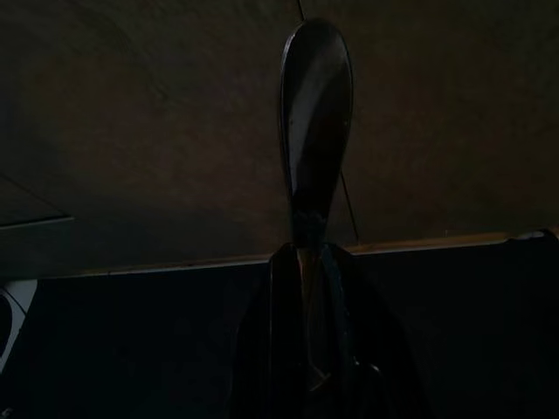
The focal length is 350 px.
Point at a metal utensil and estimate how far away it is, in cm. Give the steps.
Position in the image: (312, 148)
Opposite edges: (310, 247), (319, 19)
Size in the image = √((319 − 310)² + (247 − 19)²) = 228 px
Actual size ≈ 6.5 cm
Depth = focal length × actual size ÷ size in the image = 350 × 6.5 ÷ 228 = 10.0 cm
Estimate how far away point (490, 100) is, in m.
0.38
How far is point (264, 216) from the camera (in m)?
0.61
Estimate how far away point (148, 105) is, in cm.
40.6
